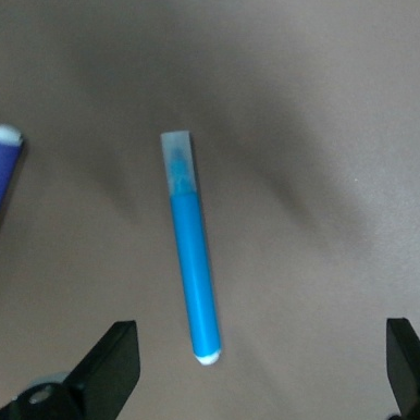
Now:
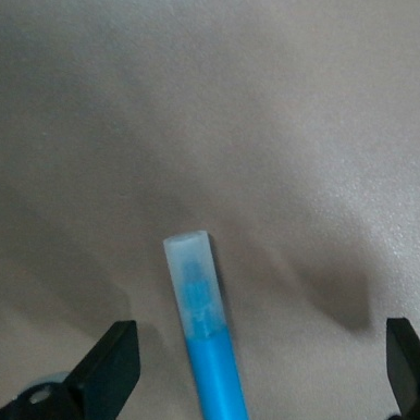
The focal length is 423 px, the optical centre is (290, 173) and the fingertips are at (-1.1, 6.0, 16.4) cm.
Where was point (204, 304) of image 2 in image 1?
[181, 174]
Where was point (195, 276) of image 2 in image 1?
[178, 157]
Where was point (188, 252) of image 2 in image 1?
[175, 142]
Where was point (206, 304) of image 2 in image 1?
[183, 174]
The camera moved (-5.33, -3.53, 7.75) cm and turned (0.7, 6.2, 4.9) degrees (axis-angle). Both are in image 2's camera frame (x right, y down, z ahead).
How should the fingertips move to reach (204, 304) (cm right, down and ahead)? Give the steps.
Match in image 1: (181, 174)
Lens distortion: small
Without the rotation = (181, 174) rotated by (-0.7, -6.2, -4.9) degrees = (131, 191)
Parallax in y = 191 − 304 = -113 px
Pixels from centre = 191 − 173 = 18 px
Depth = (focal length × move down − pixels from centre × move ahead) ÷ parallax = (423 × (-3.53) − 18 × 7.75) ÷ (-113) = (-1493.19 − 139.5) ÷ (-113) = -1632.69 ÷ (-113) = 14.4 cm
Right of the camera = (x − centre x) × depth ÷ focal length = (204 − 290) × 14.4 ÷ 423 = -2.9 cm
Down from the camera = (y − centre y) × depth ÷ focal length = (304 − 173) × 14.4 ÷ 423 = 4.5 cm
Offset = (right, down, depth) − fingertips = (-2.9, 4.5, 14.4) − (-1.1, 6.0, 16.4) = (-1.8, -1.5, -2.0) cm
Between the fingers? maybe
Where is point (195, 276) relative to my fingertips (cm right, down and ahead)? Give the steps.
Match in image 1: (178, 157)
Lens distortion: small
Without the rotation = (178, 157) rotated by (-0.7, -6.2, -4.9) degrees = (127, 174)
Parallax in y = 174 − 276 = -102 px
Pixels from centre = 174 − 173 = 1 px
Depth = (focal length × move down − pixels from centre × move ahead) ÷ parallax = (423 × (-3.53) − 1 × 7.75) ÷ (-102) = (-1493.19 − 7.75) ÷ (-102) = -1500.94 ÷ (-102) = 14.7 cm
Right of the camera = (x − centre x) × depth ÷ focal length = (195 − 290) × 14.7 ÷ 423 = -3.3 cm
Down from the camera = (y − centre y) × depth ÷ focal length = (276 − 173) × 14.7 ÷ 423 = 3.6 cm
Offset = (right, down, depth) − fingertips = (-3.3, 3.6, 14.7) − (-1.1, 6.0, 16.4) = (-2.2, -2.4, -1.7) cm
Between the fingers? no
